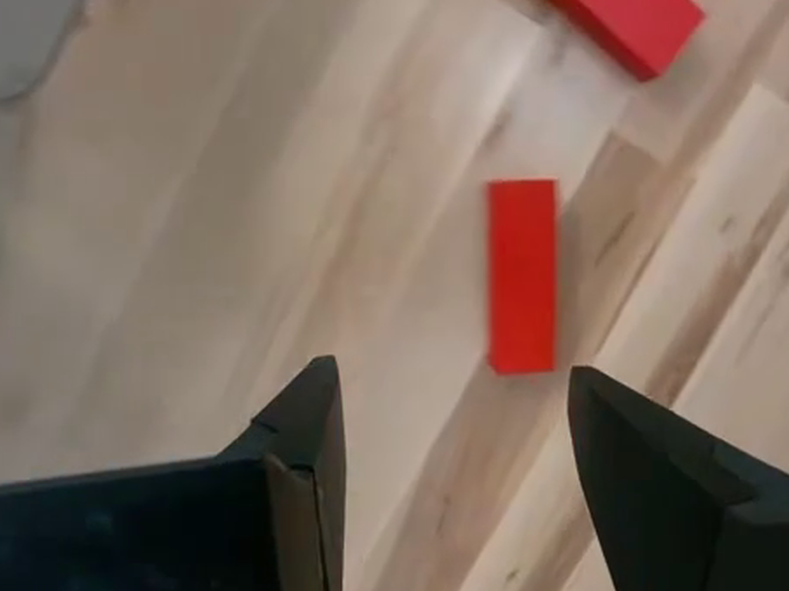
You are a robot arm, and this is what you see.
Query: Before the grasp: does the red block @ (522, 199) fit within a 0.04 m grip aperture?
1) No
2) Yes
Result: 2) Yes
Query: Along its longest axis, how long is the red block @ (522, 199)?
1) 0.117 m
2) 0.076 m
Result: 2) 0.076 m
